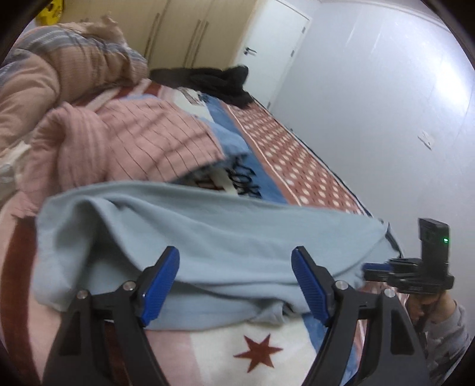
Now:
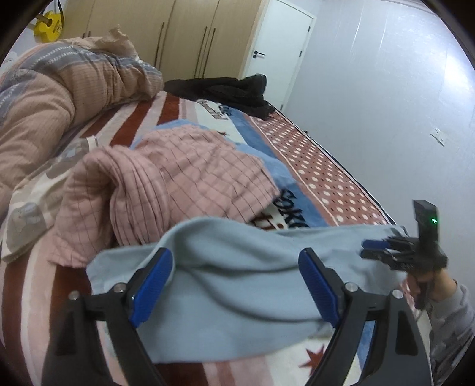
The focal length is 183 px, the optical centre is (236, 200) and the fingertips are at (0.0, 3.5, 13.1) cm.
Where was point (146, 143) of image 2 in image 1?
[106, 110]
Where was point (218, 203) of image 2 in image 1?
[150, 154]
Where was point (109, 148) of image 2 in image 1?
[67, 104]
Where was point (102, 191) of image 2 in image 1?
[58, 144]
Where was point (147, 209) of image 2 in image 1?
[84, 154]
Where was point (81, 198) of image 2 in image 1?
[40, 148]
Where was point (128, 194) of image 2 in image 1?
[72, 139]
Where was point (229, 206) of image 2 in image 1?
[161, 158]
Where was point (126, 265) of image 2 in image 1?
[64, 210]
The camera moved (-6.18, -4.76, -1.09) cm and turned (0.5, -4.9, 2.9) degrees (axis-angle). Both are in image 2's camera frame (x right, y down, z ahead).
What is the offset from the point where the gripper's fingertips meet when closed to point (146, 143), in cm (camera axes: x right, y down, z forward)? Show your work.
Match in image 1: (106, 110)
Lens distortion: too large to triangulate
Estimated depth ≈ 23.9 cm
Right of the camera ≈ -13.3 cm
Down from the camera ≈ -8.4 cm
Offset = (right, down, depth) - fingertips = (-13.3, -8.4, 23.9) - (0.0, 3.5, 13.1) = (-13.3, -11.9, 10.8) cm
Between the fingers? no
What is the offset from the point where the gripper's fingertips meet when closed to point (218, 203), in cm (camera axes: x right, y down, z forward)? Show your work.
Match in image 1: (150, 154)
Lens distortion: too large to triangulate
Estimated depth ≈ 19.8 cm
Right of the camera = (x - centre x) · depth / focal length = (218 - 236) · 19.8 / 183 = -1.9 cm
Down from the camera = (y - centre y) · depth / focal length = (203 - 200) · 19.8 / 183 = 0.3 cm
Offset = (right, down, depth) - fingertips = (-1.9, 0.3, 19.8) - (0.0, 3.5, 13.1) = (-1.9, -3.2, 6.7) cm
Between the fingers? no
